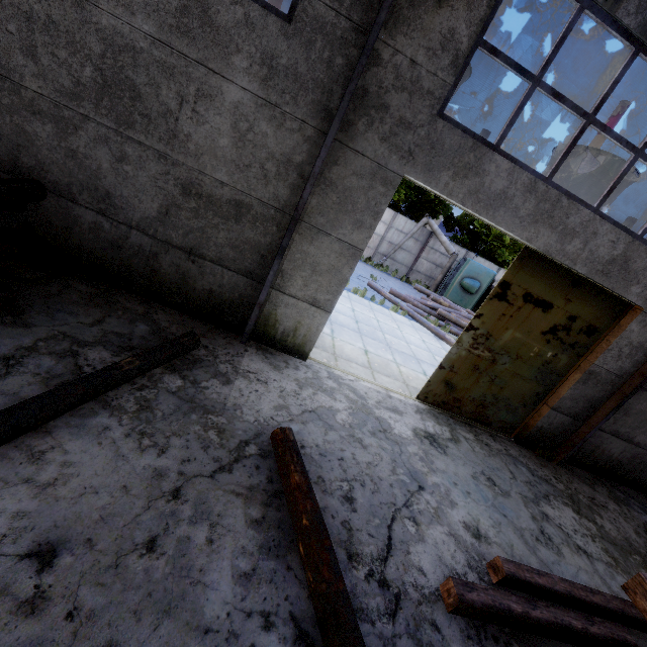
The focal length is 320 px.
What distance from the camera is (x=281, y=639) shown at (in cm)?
263

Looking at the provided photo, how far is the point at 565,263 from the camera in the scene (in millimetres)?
5980

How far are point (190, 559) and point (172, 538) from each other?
248 millimetres

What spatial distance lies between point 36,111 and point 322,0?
4.40 metres

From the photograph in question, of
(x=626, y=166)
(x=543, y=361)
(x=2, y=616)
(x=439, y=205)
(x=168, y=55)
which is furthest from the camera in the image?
(x=439, y=205)

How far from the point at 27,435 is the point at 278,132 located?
4.90 m

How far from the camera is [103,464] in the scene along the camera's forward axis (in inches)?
125

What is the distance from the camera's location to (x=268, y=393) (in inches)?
207

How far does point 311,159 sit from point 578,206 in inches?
183

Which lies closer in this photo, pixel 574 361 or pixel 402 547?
pixel 402 547

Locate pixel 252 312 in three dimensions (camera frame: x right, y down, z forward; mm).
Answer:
(-1303, -194, 5914)

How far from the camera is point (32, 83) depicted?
4613mm

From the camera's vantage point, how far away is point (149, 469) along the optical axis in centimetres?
333

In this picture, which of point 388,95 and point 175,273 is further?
point 175,273

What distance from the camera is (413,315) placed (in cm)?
1421

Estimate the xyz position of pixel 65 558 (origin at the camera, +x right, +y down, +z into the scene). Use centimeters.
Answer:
(-197, 179, 247)

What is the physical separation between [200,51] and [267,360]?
4810 mm

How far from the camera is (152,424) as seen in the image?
380 cm

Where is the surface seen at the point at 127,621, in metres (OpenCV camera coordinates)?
(-1.41, 2.14, 2.33)

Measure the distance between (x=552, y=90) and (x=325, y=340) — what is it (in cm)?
623

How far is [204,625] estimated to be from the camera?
8.20ft

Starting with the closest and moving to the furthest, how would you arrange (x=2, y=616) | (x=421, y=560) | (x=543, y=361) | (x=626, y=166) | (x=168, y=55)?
1. (x=2, y=616)
2. (x=421, y=560)
3. (x=168, y=55)
4. (x=626, y=166)
5. (x=543, y=361)

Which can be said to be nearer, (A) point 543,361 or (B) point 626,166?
(B) point 626,166
